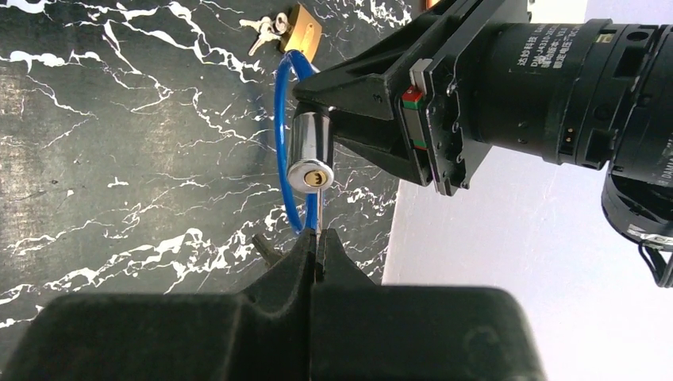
Checking: how far is the surface at x=545, y=340 from the surface at x=269, y=290 (cm)? Format: JSON
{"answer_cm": 75.3}
How much depth separates the surface at x=269, y=290 from the surface at x=605, y=94 (cm)? Format: JSON
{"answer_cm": 4.3}
Which is closer to where the photo was taken from, the surface at x=229, y=20 or the surface at x=601, y=114? Format: JSON
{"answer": "surface at x=601, y=114"}
Looking at this photo, what's the depth of the surface at x=513, y=28 (cm)? Format: JSON
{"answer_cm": 14.9}
Say the depth of the surface at x=545, y=340. I need it in cm. Format: JSON
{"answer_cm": 65.2}
What's the length of the vector from the surface at x=368, y=26 to the surface at x=229, y=20 (cm)? Format: JSON
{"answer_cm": 26.1}
